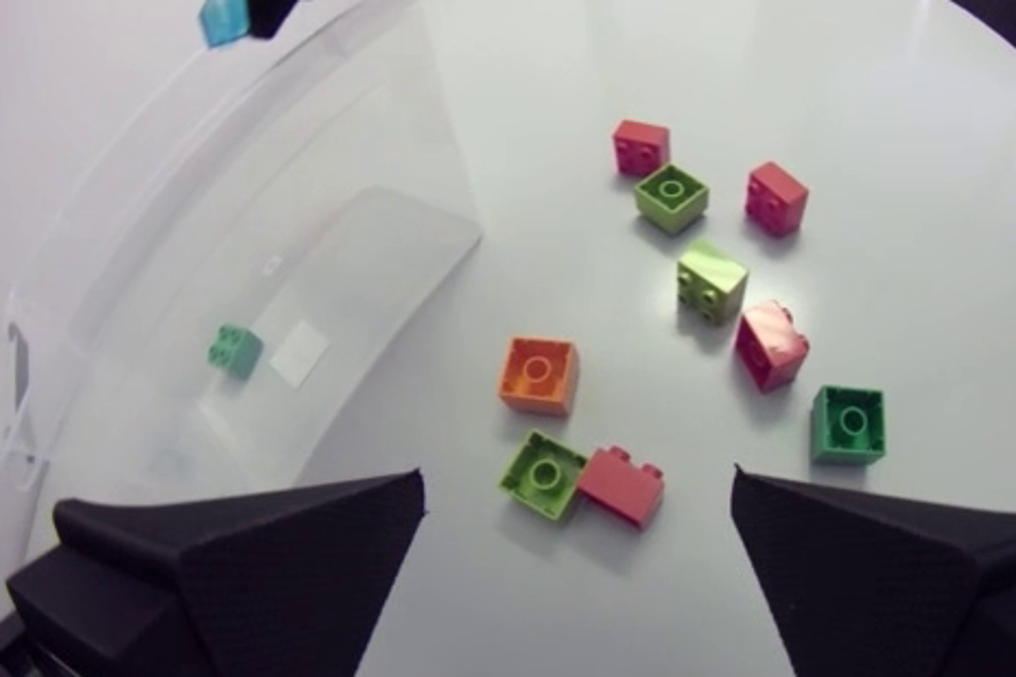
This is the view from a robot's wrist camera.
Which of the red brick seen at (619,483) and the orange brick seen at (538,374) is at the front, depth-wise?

the red brick

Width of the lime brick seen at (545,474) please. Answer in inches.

1.2 inches

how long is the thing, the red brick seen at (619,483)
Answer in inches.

1.3 inches

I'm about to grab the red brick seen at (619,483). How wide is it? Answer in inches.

0.8 inches

